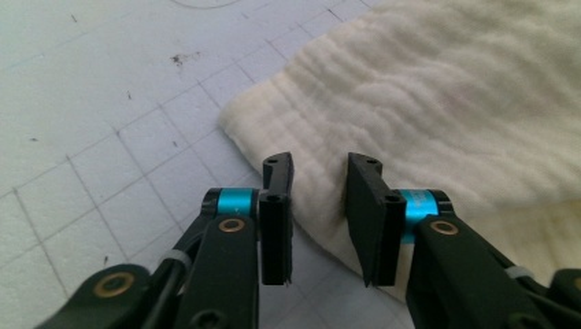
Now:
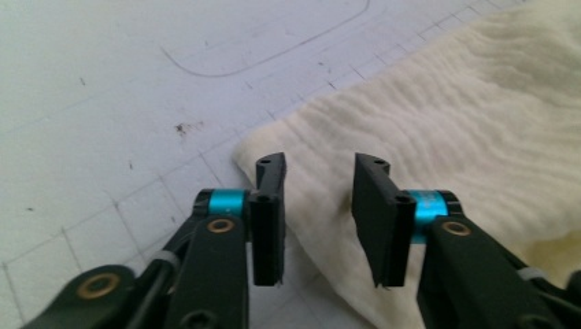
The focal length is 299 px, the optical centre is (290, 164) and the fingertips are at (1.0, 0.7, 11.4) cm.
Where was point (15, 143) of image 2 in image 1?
[13, 79]
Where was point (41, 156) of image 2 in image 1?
[40, 91]
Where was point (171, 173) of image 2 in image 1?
[171, 101]
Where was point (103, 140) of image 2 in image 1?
[100, 74]
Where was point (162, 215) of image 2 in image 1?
[164, 141]
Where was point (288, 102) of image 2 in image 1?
[286, 29]
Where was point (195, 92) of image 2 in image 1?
[189, 24]
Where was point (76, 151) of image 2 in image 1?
[73, 85]
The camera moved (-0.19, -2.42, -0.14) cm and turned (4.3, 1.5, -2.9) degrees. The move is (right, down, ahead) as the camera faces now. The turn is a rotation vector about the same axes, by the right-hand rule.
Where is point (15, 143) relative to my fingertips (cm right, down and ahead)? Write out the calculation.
In image 1: (13, 79)
Lens distortion: small
With the camera's turn undone = (13, 79) rotated by (-4.3, -1.5, 2.9) degrees = (8, 87)
Shift in y = 87 - 143 = -56 px
Pixels from centre = 87 - 164 = -77 px
Depth = (focal length * move down - pixels from centre * move ahead) / shift = (299 * (-2.42) - (-77) * (-0.14)) / (-56) = (-723.58 - 10.78) / (-56) = -734.36 / (-56) = 13.1 cm
Right of the camera ~ -12.2 cm
Down from the camera ~ -0.9 cm
Offset = (right, down, depth) - fingertips = (-12.2, -0.9, 13.1) - (1.0, 0.7, 11.4) = (-13.2, -1.6, 1.7) cm
Would closing now pinch that exact spot? no
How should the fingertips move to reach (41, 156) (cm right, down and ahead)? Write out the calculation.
In image 1: (40, 91)
Lens distortion: small
With the camera's turn undone = (40, 91) rotated by (-4.3, -1.5, 2.9) degrees = (34, 100)
Shift in y = 100 - 156 = -56 px
Pixels from centre = 100 - 164 = -64 px
Depth = (focal length * move down - pixels from centre * move ahead) / shift = (299 * (-2.42) - (-64) * (-0.14)) / (-56) = (-723.58 - 8.96) / (-56) = -732.54 / (-56) = 13.1 cm
Right of the camera ~ -11.1 cm
Down from the camera ~ -0.3 cm
Offset = (right, down, depth) - fingertips = (-11.1, -0.3, 13.1) - (1.0, 0.7, 11.4) = (-12.1, -1.0, 1.7) cm
Would closing now pinch that exact spot? no
